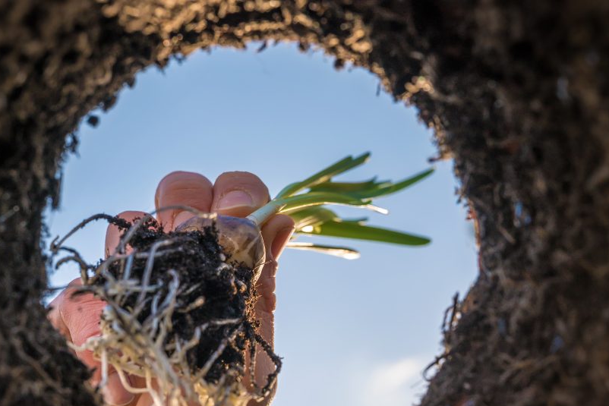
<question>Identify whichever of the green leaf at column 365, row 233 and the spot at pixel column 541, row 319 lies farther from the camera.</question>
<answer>The green leaf at column 365, row 233, by depth.</answer>
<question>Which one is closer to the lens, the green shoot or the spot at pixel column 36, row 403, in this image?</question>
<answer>The nearer one is the spot at pixel column 36, row 403.</answer>
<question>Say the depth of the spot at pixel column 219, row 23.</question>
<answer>That's 0.178 m.</answer>
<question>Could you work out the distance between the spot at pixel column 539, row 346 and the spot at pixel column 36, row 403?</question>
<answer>It's about 0.096 m.</answer>
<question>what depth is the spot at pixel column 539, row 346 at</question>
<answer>Roughly 0.163 m from the viewpoint.</answer>
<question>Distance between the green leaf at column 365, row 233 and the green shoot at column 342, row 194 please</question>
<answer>Best guess: 0.016 m.</answer>
